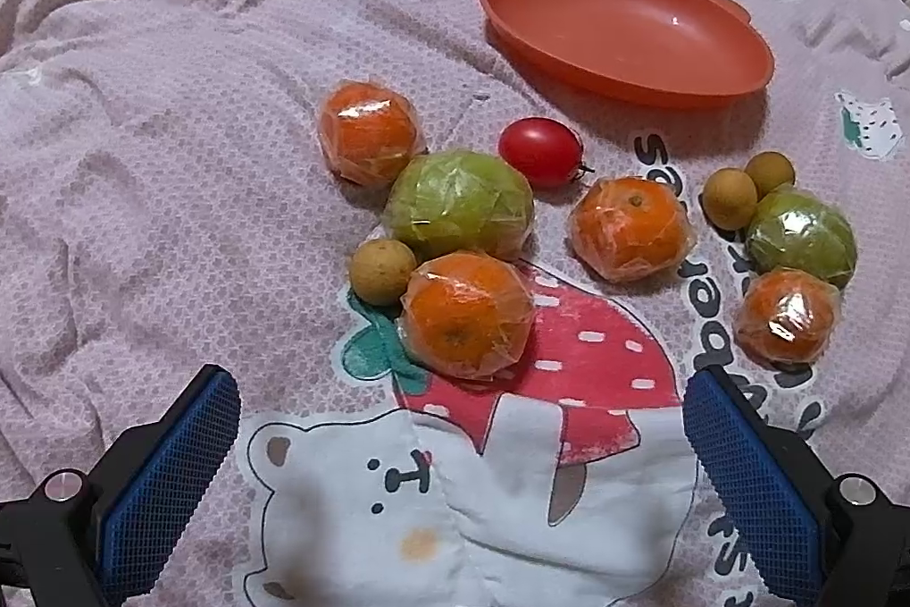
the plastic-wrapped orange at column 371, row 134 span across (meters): 0.037
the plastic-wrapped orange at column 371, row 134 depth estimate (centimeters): 18.6
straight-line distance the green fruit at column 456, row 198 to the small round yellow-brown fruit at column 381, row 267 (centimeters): 3.3
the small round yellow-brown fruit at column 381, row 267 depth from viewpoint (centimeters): 17.3
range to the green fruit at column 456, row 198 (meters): 0.178
